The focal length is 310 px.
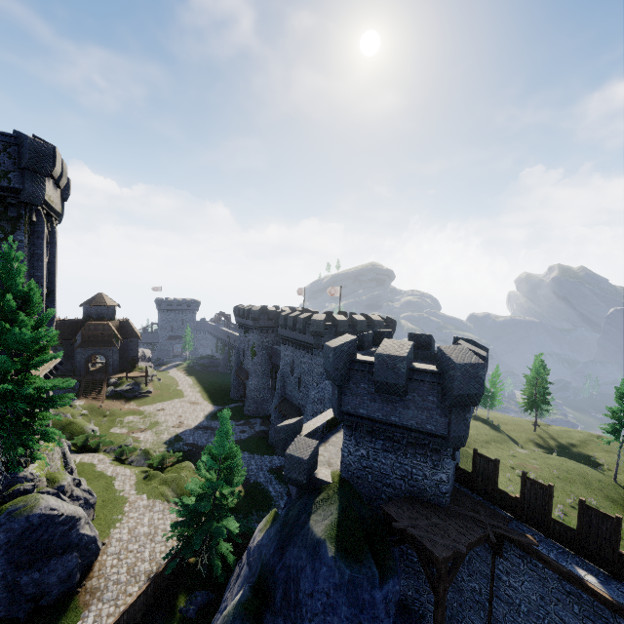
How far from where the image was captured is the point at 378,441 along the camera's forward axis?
1459 centimetres

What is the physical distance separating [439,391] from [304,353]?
2380 centimetres

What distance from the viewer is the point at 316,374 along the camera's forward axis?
110 feet

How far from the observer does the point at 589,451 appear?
49.9m

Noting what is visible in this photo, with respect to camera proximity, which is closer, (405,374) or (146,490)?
(405,374)

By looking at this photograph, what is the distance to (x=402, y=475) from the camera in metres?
14.0

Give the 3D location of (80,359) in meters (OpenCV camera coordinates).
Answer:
(-38.78, 7.92, 52.25)

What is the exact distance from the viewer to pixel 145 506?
24.4m

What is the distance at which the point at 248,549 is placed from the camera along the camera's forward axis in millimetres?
17453

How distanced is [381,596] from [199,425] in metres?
38.6

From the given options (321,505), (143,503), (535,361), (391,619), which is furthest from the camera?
(535,361)

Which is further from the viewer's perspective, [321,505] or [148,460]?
[148,460]

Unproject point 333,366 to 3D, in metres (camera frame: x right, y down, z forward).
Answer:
(1.02, 2.52, 14.55)

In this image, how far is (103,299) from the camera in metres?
56.9

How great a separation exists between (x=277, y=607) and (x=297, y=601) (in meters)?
1.47

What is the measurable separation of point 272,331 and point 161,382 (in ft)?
90.3

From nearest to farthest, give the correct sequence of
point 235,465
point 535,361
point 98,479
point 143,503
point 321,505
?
point 321,505, point 235,465, point 143,503, point 98,479, point 535,361

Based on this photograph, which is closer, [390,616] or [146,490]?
[390,616]

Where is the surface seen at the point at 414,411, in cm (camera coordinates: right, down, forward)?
(437, 425, 1326)

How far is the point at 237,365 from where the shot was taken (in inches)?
2270

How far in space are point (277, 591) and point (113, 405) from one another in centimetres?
4526

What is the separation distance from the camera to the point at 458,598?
45.6ft

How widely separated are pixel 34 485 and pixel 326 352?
59.2 ft
